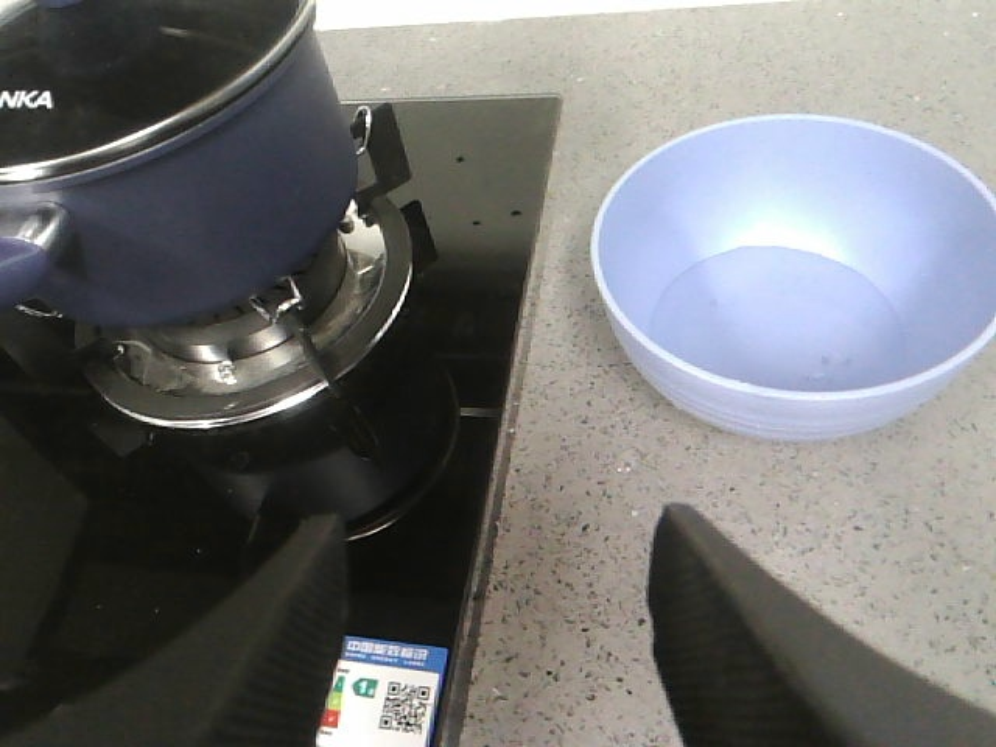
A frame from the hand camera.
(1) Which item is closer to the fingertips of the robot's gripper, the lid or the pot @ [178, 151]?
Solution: the pot
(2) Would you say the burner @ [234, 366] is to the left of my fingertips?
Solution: yes
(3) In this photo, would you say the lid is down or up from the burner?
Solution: up
